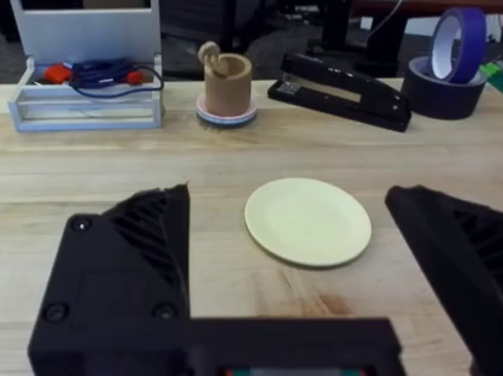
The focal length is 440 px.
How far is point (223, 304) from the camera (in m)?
0.346
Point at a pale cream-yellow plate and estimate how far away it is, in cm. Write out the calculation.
Pixel: (308, 219)
Endpoints: (245, 207), (371, 238)
Span in pixels = √((371 - 245)² + (238 - 207)²) = 130 px
True span ≈ 11.6 cm
Depth = focal length · true span / span in pixels = 440 · 11.6 / 130 = 39.3 cm
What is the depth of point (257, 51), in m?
2.697
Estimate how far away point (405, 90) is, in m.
0.591
